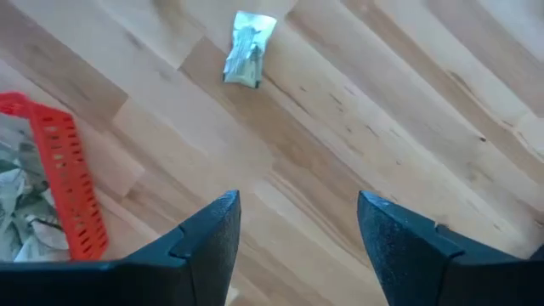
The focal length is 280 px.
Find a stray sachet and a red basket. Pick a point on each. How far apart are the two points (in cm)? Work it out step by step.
Stray sachet: at (253, 25), depth ≈ 23.7 cm
Red basket: at (52, 122), depth ≈ 21.1 cm
Offset in the image plane ≈ 17.6 cm
Depth offset = 23.7 - 21.1 = 2.6 cm
Straight-line distance = √(offset in the image plane² + depth offset²) = √(17.6² + 2.6²) = 17.8 cm
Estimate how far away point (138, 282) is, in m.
0.04
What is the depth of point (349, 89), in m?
0.25
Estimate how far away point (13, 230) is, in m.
0.22
